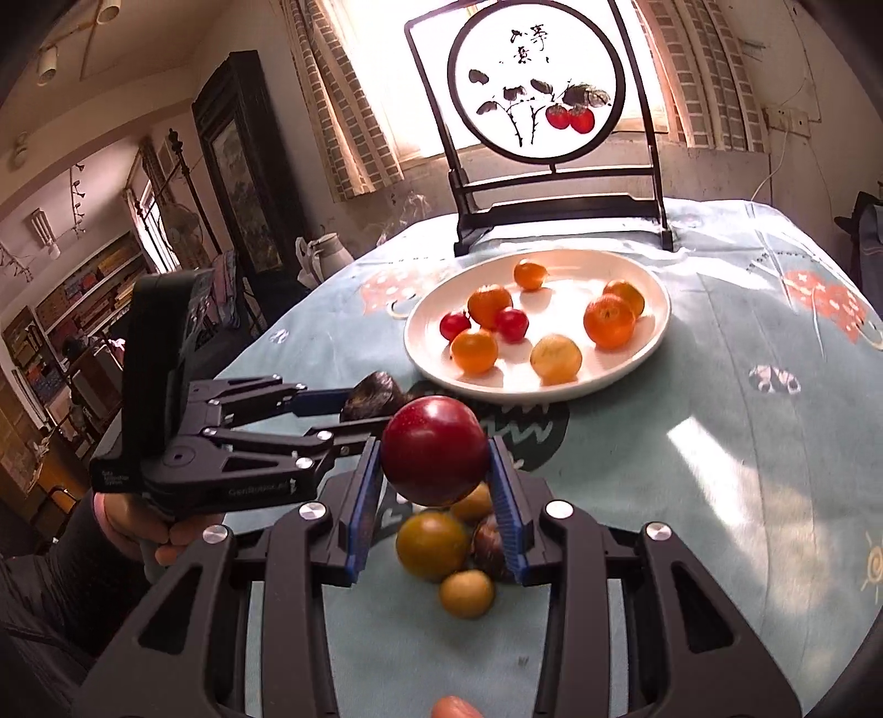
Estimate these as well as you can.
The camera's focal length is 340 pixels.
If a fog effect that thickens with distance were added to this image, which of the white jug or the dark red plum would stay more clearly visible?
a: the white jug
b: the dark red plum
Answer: b
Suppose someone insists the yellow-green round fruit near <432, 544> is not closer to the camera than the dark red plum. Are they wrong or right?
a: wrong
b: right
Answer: b
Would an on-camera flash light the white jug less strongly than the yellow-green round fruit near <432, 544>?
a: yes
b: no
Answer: a
